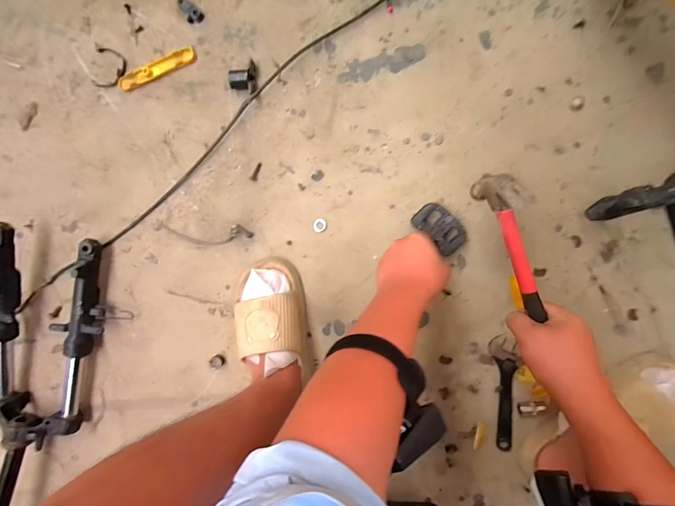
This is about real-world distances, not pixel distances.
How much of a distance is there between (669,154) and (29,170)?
3.696 feet

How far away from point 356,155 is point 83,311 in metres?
0.574

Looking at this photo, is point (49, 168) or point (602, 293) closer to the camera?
point (602, 293)

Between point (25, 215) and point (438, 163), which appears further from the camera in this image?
point (25, 215)

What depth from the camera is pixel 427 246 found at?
424 mm

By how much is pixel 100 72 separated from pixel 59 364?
1.849 ft

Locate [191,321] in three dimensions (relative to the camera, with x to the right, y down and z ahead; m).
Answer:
(-0.272, 0.127, 0.622)

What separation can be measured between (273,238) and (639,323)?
2.030 ft

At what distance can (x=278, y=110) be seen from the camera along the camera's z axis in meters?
0.583

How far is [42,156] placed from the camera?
25.14 inches

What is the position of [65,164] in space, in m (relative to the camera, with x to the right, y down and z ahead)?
(-0.513, -0.167, 0.628)

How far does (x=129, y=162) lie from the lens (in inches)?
24.38

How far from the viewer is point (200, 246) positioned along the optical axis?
0.613 metres

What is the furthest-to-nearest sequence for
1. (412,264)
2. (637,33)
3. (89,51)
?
(89,51) > (637,33) > (412,264)

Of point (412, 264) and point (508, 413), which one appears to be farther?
point (508, 413)

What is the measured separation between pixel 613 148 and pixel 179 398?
866 mm

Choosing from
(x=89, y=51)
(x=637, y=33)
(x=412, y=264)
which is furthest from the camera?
(x=89, y=51)

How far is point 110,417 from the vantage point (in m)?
0.659

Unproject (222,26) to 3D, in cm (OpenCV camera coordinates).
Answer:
(-20.3, -39.9, 58.8)

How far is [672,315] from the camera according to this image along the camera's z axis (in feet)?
1.774

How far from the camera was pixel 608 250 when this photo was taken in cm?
53.5

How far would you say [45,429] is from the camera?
0.608 meters

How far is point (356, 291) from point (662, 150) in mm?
533
